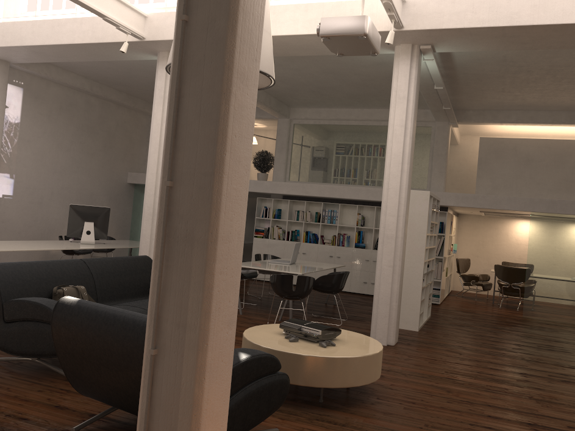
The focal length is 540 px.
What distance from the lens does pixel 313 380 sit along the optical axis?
5.50 metres

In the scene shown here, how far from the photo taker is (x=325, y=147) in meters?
16.3

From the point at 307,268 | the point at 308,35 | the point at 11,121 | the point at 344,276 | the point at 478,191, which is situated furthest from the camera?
the point at 478,191

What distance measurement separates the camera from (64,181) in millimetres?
15094

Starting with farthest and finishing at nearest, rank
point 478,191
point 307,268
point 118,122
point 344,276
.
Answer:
point 118,122 > point 478,191 > point 307,268 > point 344,276

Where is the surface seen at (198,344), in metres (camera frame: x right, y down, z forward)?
(-0.49, 0.71, 2.98)

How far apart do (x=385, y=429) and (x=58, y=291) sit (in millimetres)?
4135

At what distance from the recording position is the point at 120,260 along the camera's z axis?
820 centimetres

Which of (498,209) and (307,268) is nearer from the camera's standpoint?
(307,268)

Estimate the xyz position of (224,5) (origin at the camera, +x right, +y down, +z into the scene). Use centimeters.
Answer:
(-35, -117, 301)

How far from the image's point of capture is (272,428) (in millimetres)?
4806

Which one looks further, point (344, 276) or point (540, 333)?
point (540, 333)

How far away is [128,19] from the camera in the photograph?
377 inches

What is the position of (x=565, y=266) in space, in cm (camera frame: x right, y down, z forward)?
(684, 124, 1323)

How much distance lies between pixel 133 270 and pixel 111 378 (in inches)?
170

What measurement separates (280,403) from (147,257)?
4825 mm

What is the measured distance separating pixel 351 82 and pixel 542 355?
287 inches

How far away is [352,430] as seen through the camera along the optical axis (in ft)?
16.8

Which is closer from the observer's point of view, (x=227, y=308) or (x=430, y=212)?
(x=227, y=308)

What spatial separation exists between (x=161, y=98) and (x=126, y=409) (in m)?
7.52

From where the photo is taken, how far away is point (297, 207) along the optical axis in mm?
16246

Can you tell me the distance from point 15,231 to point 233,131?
12.5 m

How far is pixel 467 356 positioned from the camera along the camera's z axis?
856 cm
